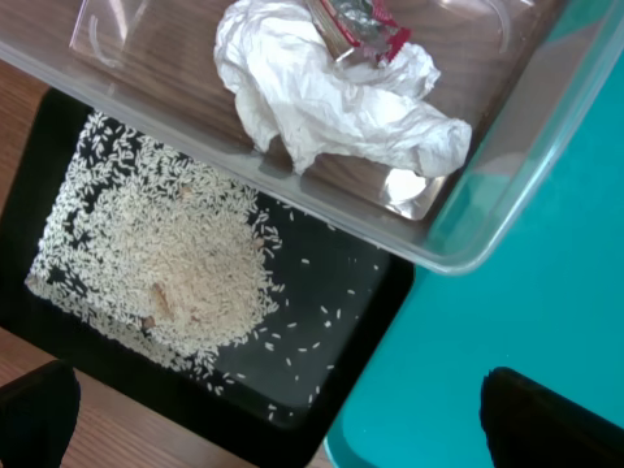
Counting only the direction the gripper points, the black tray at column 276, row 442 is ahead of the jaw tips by 14.8 centimeters.
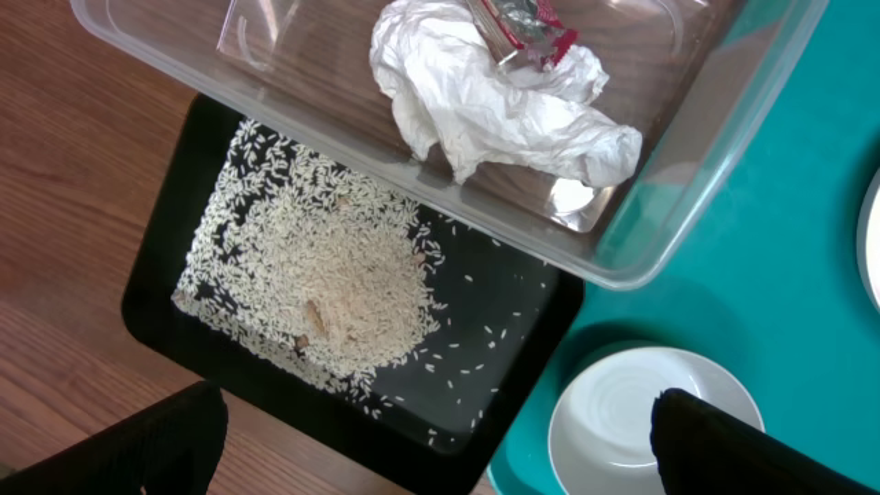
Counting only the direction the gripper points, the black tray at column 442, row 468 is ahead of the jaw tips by 14.8 centimeters.
